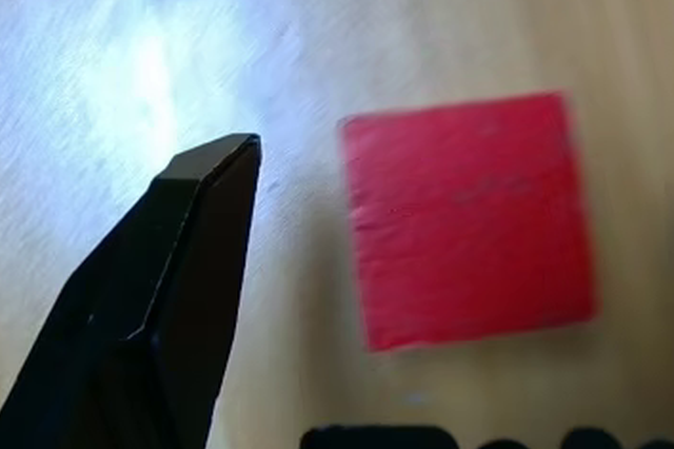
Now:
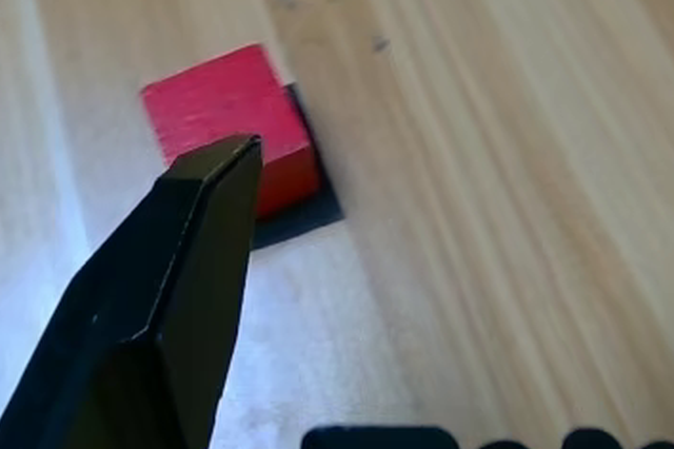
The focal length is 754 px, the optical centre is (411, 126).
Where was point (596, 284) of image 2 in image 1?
out of view
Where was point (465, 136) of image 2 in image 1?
out of view
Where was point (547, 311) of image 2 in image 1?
out of view
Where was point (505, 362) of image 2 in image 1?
out of view
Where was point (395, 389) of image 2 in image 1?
out of view
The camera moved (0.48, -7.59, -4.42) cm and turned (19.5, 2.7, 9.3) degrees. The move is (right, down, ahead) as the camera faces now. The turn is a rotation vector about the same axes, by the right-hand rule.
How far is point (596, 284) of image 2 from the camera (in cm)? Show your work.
Same point in image 1: out of view, so can't triangulate
Depth by eye ≈ 24.5 cm
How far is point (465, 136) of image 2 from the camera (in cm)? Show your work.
Same point in image 1: out of view, so can't triangulate
Depth by eye ≈ 26.9 cm
